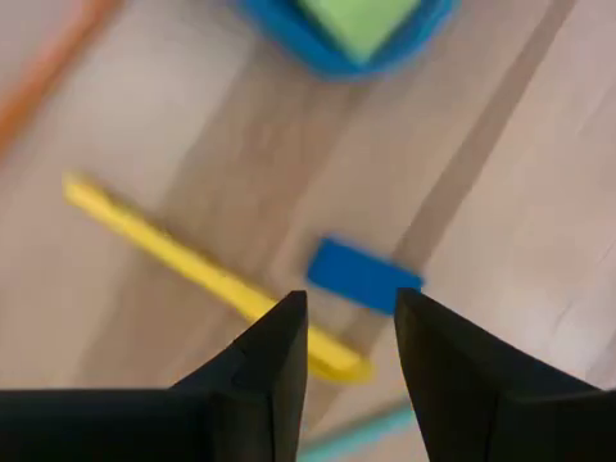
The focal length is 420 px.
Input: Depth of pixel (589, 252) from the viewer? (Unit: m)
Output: 0.193 metres
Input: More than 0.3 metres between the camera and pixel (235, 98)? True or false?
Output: False
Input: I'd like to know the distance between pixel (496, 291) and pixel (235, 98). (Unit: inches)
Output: 5.6 inches
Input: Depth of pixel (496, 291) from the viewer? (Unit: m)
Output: 0.188 metres
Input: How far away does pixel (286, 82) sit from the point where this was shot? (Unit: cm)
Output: 16.1 centimetres
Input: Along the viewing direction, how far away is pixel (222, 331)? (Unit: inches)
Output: 6.8 inches
